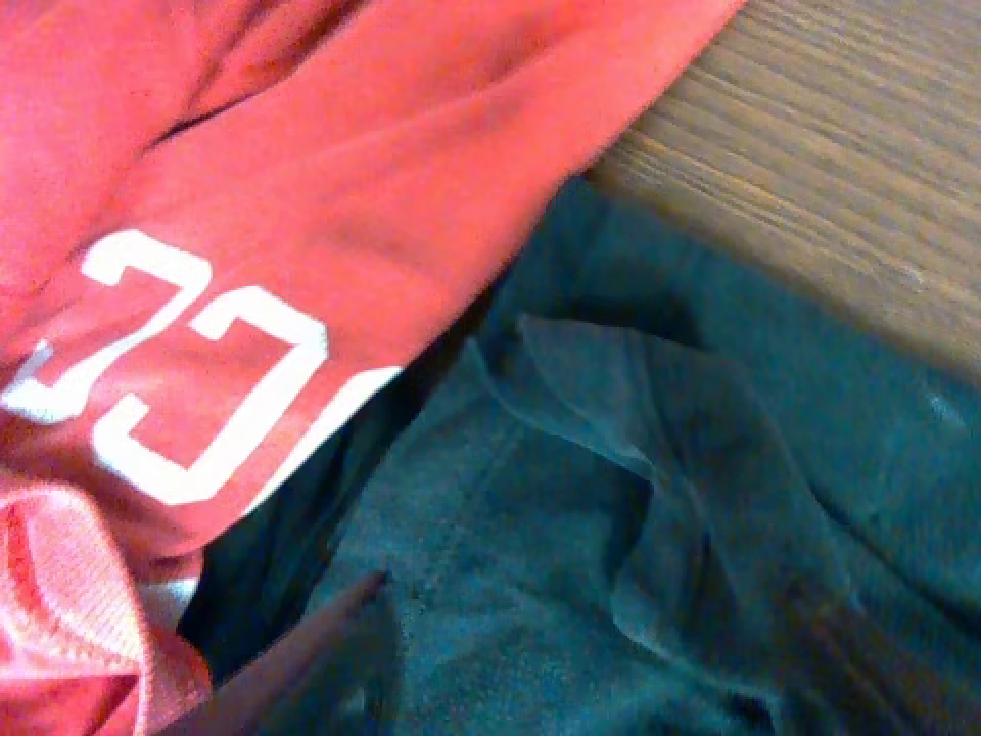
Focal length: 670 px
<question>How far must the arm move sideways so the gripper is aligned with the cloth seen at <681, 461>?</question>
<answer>Looks like 1.8 cm to the right.</answer>
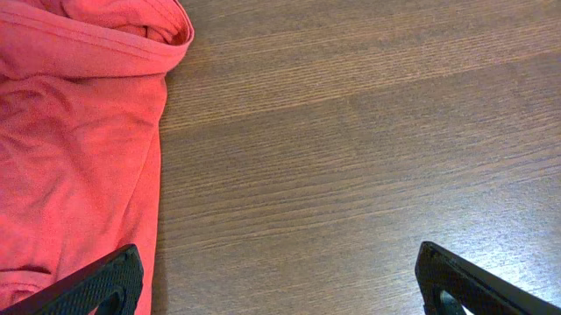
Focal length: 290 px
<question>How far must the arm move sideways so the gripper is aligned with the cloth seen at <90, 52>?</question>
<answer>Looks like 14.5 cm to the left.</answer>
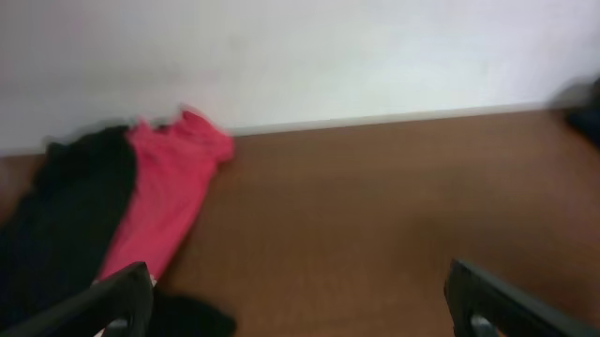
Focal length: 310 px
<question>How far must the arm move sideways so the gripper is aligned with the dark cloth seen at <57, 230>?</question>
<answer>Looks like 31.6 cm to the left.</answer>
